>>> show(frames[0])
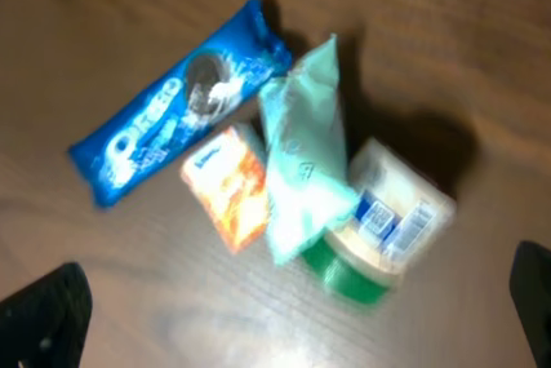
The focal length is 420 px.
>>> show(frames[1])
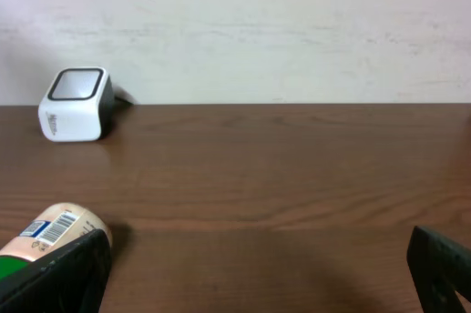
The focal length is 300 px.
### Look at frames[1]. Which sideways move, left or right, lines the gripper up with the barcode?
left

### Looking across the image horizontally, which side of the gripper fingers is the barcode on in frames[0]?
right

